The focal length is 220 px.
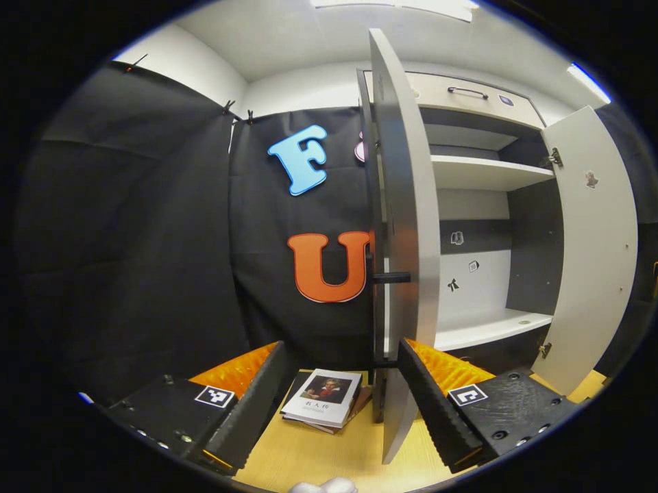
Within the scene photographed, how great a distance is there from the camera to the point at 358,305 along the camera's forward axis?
0.778 metres

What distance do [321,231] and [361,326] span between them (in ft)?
1.436

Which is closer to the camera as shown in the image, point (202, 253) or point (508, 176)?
point (508, 176)

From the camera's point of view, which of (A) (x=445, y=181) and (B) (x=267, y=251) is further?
(B) (x=267, y=251)

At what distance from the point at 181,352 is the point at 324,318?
0.568 metres

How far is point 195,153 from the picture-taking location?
64.8 centimetres

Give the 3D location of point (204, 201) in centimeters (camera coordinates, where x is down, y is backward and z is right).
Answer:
(-19.3, -72.2, -47.4)

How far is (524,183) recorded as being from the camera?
1.258 ft

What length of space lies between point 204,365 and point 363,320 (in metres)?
0.659

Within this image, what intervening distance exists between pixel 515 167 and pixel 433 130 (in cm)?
23.9

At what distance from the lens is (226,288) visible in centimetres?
80.6

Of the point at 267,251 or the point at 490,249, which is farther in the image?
the point at 267,251

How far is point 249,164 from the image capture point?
0.835 m

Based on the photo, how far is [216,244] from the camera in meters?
0.778

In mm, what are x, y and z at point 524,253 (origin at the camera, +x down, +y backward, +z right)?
(20, -441, 552)

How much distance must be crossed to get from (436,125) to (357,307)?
2.345 ft

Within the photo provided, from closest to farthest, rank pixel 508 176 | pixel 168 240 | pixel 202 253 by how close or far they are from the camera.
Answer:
pixel 508 176, pixel 168 240, pixel 202 253

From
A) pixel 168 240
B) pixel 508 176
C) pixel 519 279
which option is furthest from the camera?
pixel 168 240

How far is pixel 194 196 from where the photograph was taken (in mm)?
675

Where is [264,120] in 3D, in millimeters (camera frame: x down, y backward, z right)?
(-669, -836, -315)

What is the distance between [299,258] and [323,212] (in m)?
0.210

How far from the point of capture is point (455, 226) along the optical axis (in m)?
0.552

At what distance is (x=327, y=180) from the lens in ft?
2.578
